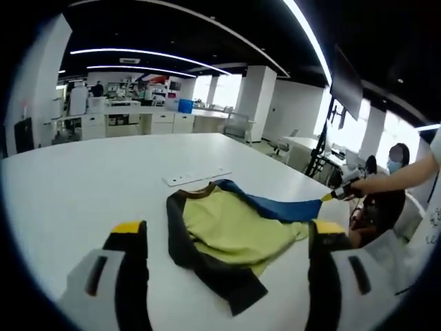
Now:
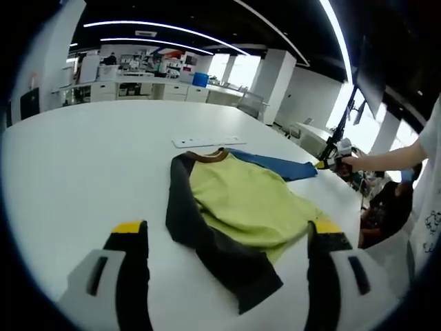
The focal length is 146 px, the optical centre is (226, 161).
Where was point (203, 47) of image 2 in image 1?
[186, 71]
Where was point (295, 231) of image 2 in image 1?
[276, 248]
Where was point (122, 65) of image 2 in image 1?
[109, 94]
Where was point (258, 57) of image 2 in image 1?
[240, 75]
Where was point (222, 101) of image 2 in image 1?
[208, 125]
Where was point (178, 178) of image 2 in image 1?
[173, 215]
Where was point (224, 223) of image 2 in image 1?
[214, 248]
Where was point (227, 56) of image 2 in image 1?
[210, 77]
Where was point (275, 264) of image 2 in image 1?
[259, 276]
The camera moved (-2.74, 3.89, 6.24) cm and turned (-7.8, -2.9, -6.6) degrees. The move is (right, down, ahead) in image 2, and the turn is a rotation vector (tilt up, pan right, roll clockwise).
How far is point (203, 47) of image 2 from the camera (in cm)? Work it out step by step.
In image 1: (186, 71)
Lens distortion: too large to triangulate
Estimated depth ≈ 544.9 cm
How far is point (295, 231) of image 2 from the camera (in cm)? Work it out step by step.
In image 1: (276, 248)
Lens distortion: too large to triangulate
Estimated depth ≈ 23.1 cm
